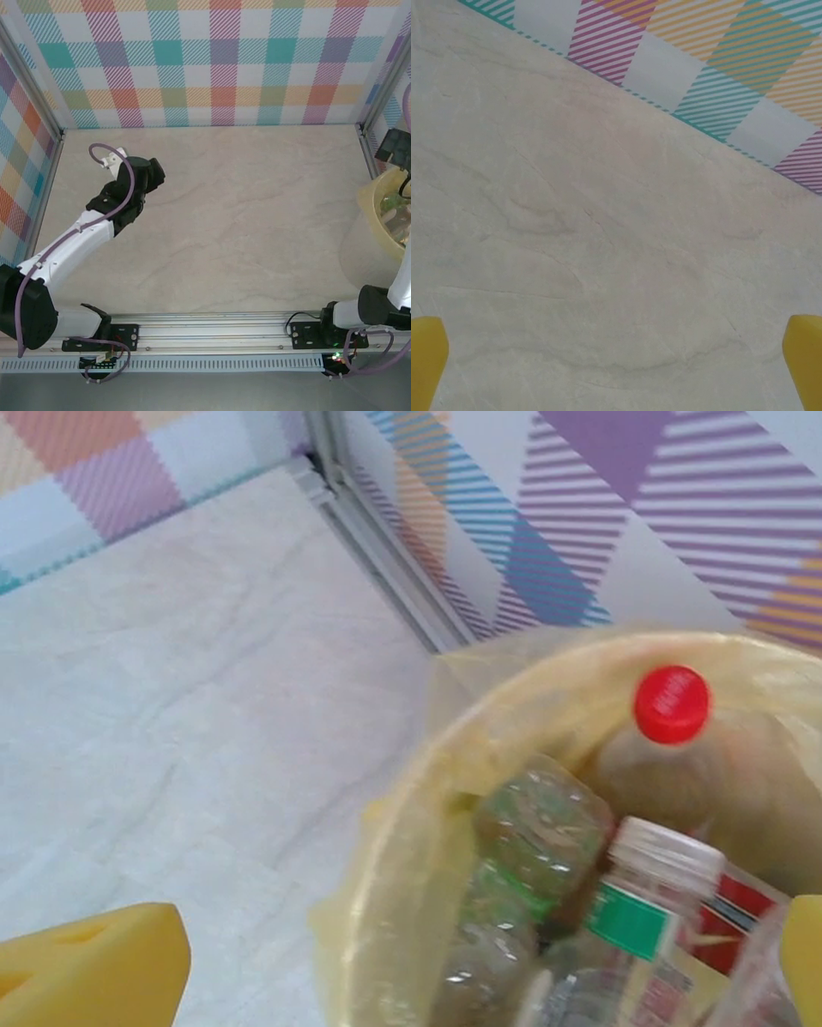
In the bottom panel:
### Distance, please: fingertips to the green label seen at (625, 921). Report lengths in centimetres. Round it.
14 cm

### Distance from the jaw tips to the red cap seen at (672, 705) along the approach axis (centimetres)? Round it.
14 cm

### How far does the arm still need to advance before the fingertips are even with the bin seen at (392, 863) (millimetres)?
93 mm

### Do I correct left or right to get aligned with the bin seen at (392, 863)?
left

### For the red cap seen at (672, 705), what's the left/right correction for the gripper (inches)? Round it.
right by 3 in

